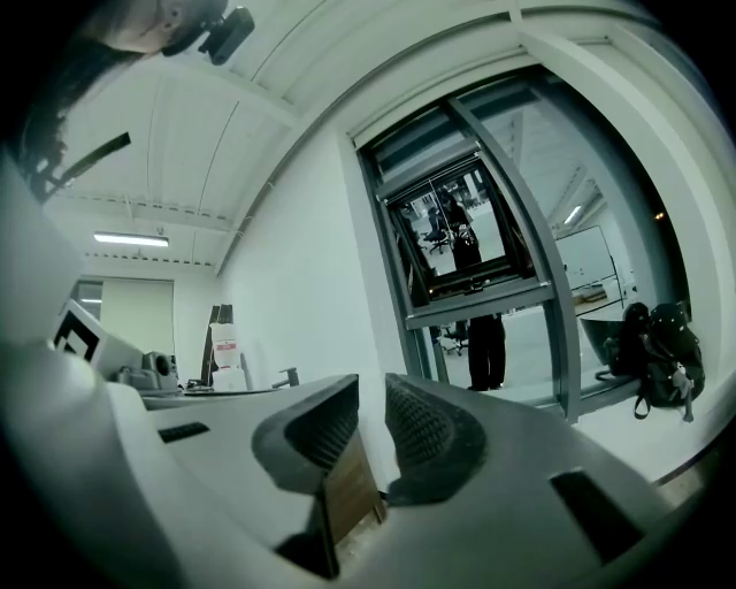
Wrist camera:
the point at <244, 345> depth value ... 6 feet
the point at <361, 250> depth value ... 3 feet
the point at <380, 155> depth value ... 4 feet
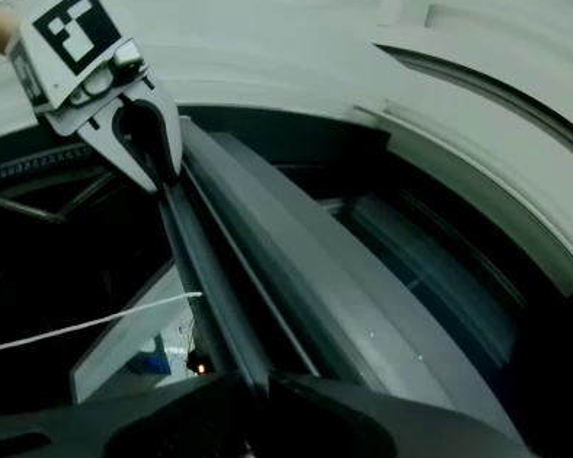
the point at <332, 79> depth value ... 2 feet
